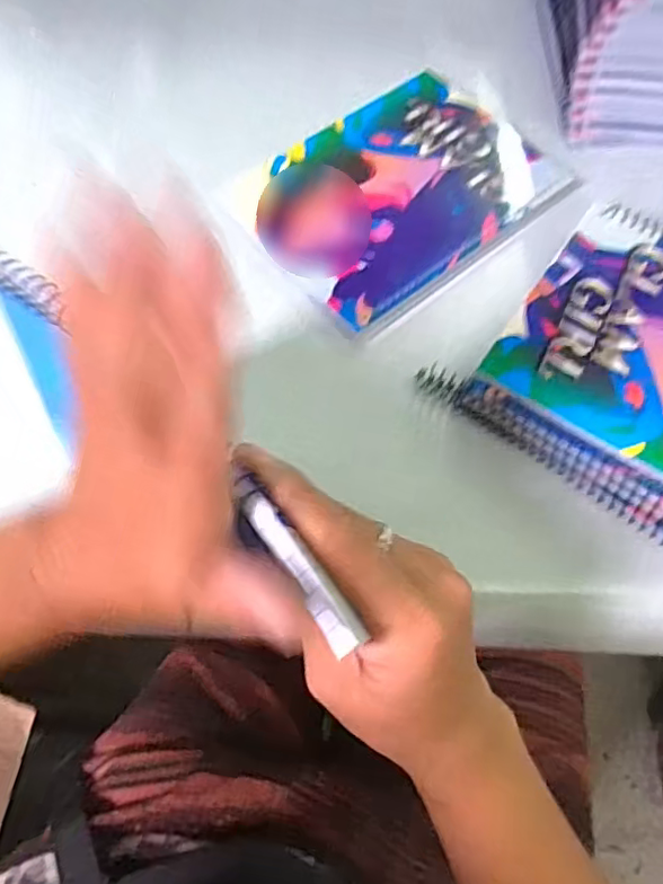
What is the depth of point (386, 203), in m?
0.445
